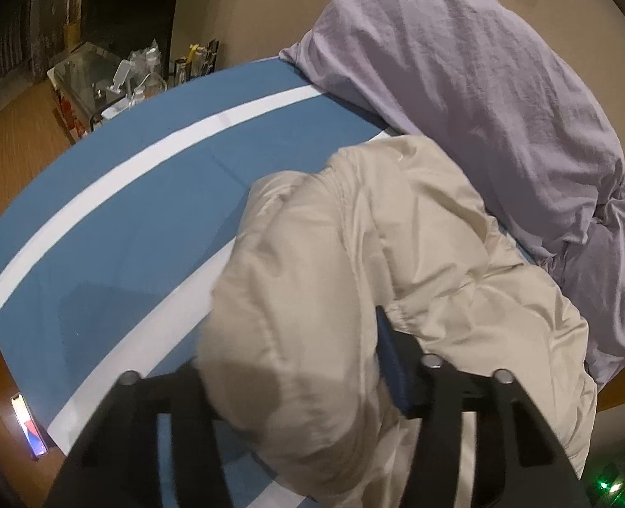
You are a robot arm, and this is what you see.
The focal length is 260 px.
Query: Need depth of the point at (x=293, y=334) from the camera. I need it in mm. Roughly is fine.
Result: ~75 millimetres
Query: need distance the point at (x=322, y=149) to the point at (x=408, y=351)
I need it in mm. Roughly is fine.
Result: ~231 millimetres
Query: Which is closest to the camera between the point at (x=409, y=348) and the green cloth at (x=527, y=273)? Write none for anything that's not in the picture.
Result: none
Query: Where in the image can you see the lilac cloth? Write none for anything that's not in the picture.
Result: (x=465, y=103)
